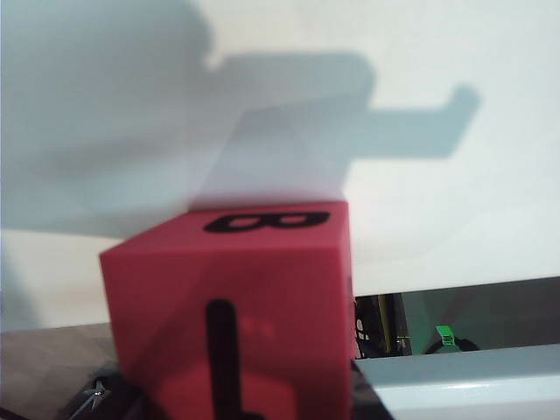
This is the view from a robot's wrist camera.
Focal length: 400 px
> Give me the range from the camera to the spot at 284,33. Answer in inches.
3.3 in.
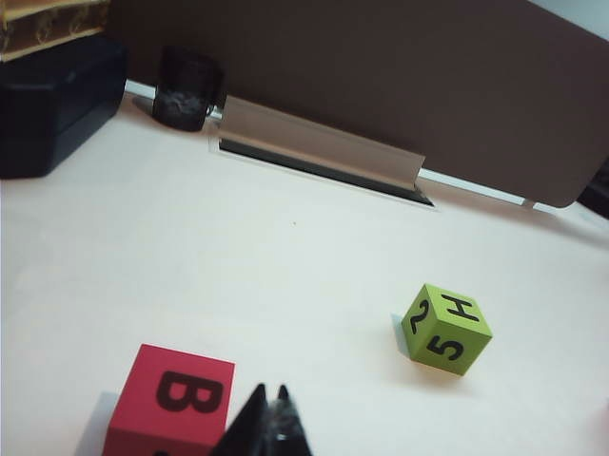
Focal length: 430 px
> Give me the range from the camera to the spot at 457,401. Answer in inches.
13.8 in.
